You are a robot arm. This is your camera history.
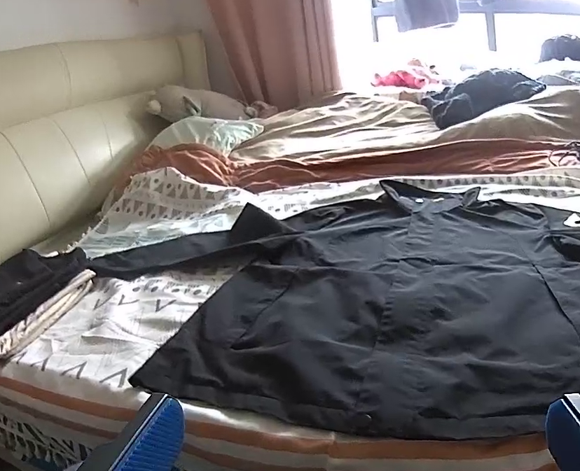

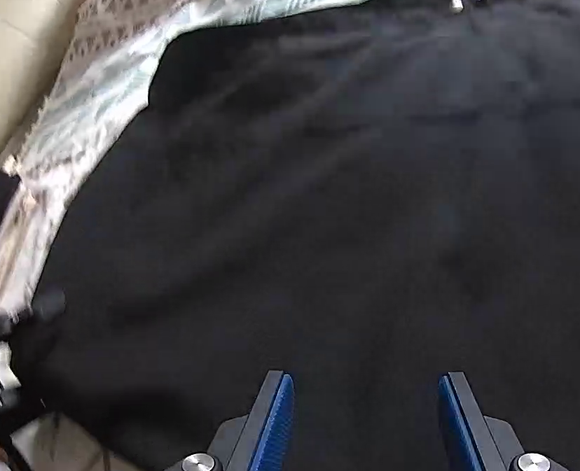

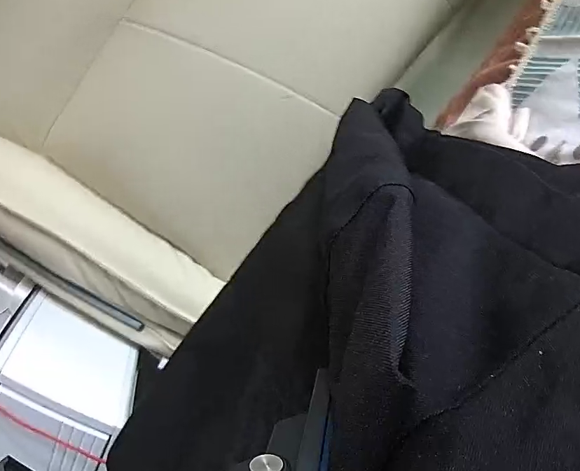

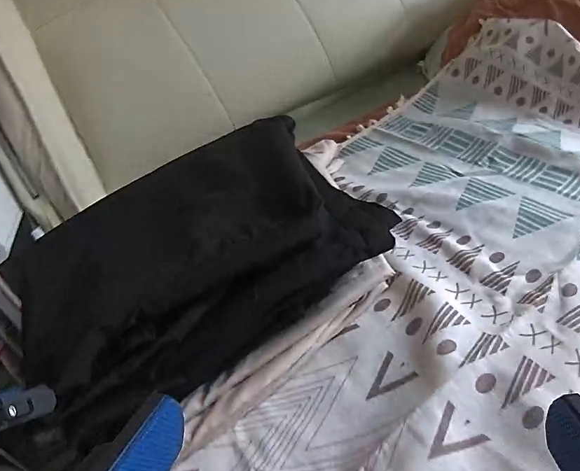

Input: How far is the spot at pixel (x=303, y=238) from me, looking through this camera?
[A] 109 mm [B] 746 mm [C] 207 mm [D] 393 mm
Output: [D]
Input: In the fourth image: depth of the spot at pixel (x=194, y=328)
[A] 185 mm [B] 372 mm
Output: [B]
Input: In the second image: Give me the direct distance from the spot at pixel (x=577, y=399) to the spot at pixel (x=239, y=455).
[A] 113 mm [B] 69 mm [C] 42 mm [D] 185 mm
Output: [D]
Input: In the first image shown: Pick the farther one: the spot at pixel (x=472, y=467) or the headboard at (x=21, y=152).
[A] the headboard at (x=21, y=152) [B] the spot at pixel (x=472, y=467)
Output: [A]
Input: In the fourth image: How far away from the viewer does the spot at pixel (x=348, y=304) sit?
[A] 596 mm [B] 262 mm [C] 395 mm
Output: [C]
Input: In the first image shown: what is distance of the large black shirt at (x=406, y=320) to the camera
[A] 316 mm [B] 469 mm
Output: [B]
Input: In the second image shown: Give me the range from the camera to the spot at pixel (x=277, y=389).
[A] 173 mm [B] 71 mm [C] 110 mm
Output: [C]
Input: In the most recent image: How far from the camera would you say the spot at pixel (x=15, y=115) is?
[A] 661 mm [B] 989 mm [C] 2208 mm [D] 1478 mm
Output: [A]
